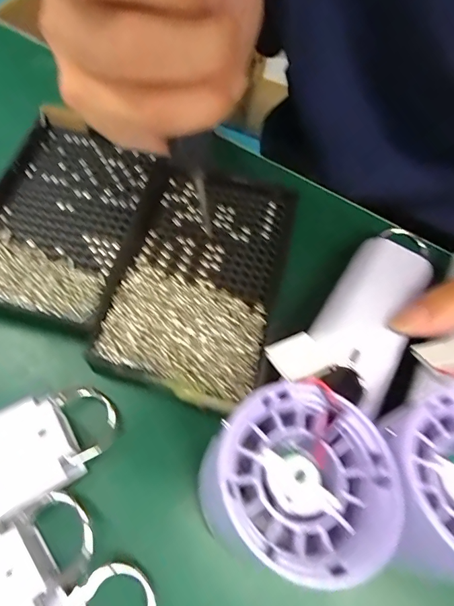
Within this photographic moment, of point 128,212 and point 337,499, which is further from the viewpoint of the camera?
point 128,212

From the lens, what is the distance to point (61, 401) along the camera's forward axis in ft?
0.592

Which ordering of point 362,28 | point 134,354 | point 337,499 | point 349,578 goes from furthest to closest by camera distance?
point 362,28
point 134,354
point 337,499
point 349,578

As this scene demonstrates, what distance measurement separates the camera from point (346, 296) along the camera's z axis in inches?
8.07

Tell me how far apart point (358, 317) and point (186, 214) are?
117mm

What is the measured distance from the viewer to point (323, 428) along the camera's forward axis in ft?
0.495

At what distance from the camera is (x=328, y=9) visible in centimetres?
24.6

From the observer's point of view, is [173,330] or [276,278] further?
[276,278]

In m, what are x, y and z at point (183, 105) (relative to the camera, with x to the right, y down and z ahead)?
(-0.015, -0.068, 0.128)

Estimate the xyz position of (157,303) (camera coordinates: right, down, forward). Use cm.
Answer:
(-3.8, 0.0, 20.1)

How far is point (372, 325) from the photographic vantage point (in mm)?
193

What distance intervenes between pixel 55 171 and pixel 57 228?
4.5 centimetres

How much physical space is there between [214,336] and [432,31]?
0.790 ft

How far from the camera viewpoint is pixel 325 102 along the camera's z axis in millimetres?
289

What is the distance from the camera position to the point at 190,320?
198 mm

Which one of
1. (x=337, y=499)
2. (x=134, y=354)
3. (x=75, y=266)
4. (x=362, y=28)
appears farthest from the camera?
(x=362, y=28)

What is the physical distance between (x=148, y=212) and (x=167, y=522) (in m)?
0.238

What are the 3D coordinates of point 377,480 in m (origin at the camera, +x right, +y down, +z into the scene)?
(0.053, 0.064, 0.142)

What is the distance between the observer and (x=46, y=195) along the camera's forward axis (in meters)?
0.227

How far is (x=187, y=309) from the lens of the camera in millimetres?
200

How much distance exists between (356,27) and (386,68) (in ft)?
0.115

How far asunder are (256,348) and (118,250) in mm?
99

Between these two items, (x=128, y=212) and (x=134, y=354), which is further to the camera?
(x=128, y=212)
